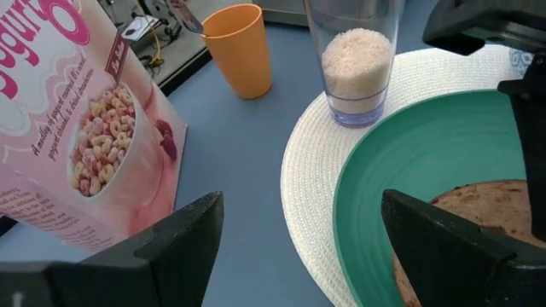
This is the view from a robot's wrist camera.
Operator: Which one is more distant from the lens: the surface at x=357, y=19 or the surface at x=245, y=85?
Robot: The surface at x=245, y=85
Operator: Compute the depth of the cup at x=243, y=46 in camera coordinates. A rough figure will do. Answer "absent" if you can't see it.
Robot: About 0.33m
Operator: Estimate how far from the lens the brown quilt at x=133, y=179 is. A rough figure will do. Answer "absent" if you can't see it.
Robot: absent
